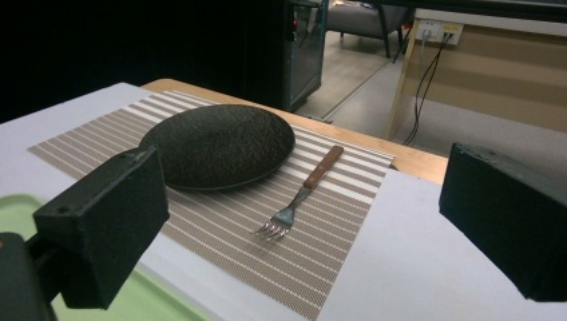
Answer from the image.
nearer the camera? point x=504, y=242 or point x=472, y=282
Reply in plain English.
In this photo, of point x=504, y=242 and point x=472, y=282, the one closer to the camera is point x=504, y=242.
nearer the camera? point x=221, y=96 or point x=532, y=60
Reply in plain English.
In this photo, of point x=221, y=96 and point x=532, y=60, the one closer to the camera is point x=221, y=96.
nearer the camera? point x=458, y=302 or point x=197, y=56
Reply in plain English.
In this photo, of point x=458, y=302 and point x=197, y=56, the one closer to the camera is point x=458, y=302.
Determine the distance from point x=472, y=282 to point x=197, y=56. Reply in plain English.
Measured in 3D, the distance from point x=472, y=282 to point x=197, y=56 is 151.9 cm.
What is the depth value of point x=526, y=88? Reply in plain English.
From the viewpoint of this photo, point x=526, y=88 is 120.0 cm away.
